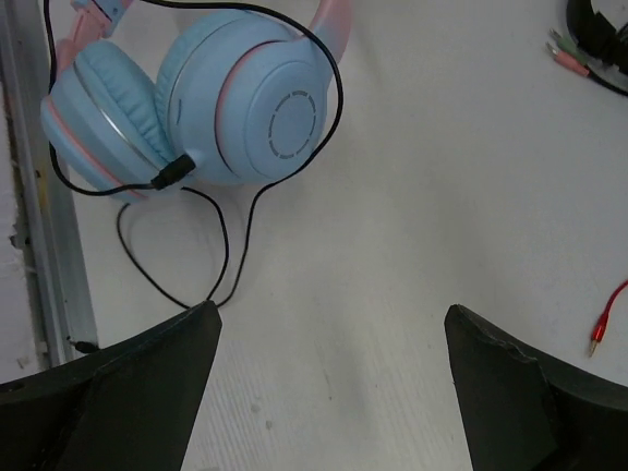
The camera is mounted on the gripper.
If the picture stays fixed, which way must the frame move to put the light blue earcup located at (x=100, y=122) in the centre, left or right?
=> left
Suppose the light blue earcup is pushed on its left side, camera view. Does it slide toward the headphones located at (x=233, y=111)?
=> yes
